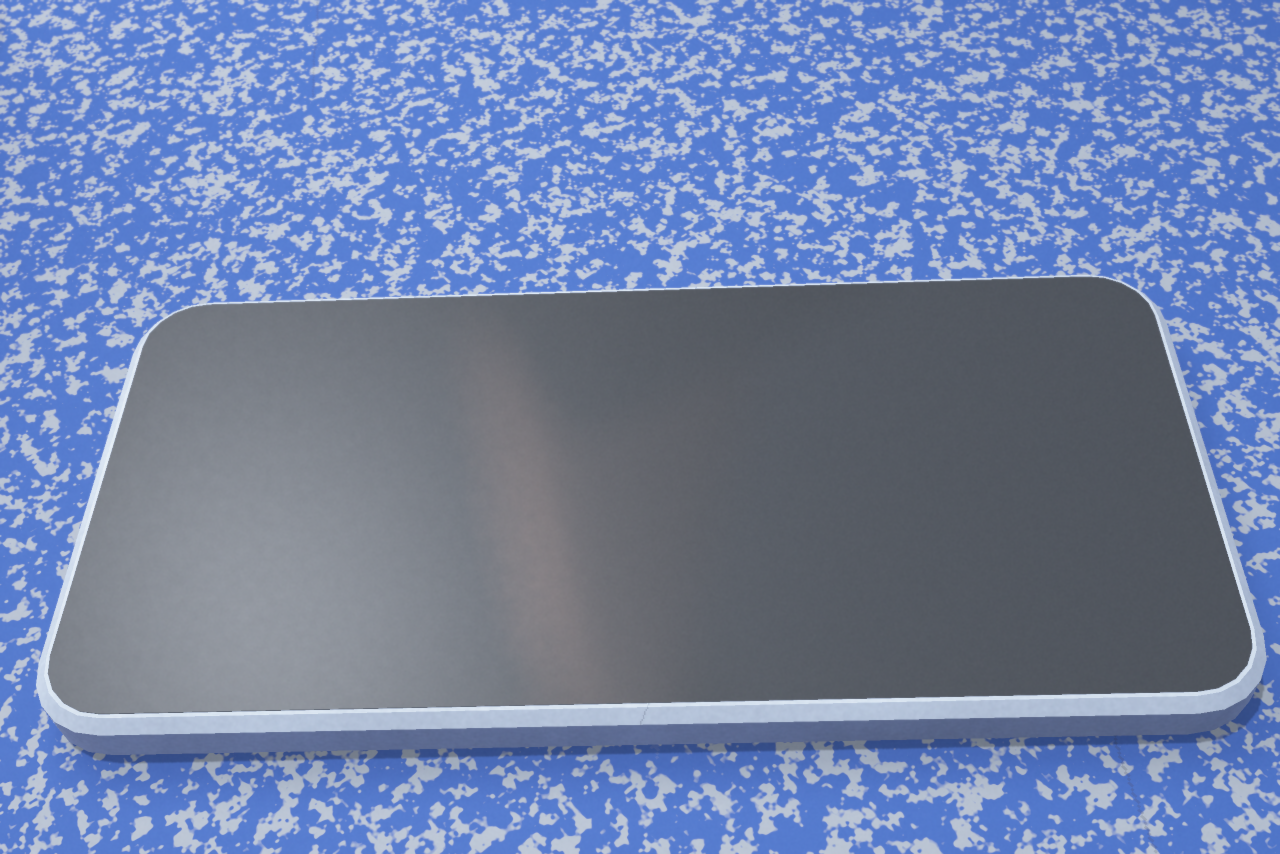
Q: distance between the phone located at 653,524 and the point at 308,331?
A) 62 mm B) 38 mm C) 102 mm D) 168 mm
A)
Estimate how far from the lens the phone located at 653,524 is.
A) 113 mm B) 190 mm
B)
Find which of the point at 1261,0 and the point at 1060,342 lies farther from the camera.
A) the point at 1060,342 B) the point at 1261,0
B)
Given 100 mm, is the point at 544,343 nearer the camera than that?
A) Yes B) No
B)
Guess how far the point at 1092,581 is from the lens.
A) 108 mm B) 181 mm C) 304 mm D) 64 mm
B)
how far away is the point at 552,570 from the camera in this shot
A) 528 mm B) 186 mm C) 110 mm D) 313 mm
B)
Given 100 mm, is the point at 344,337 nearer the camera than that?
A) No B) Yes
A)
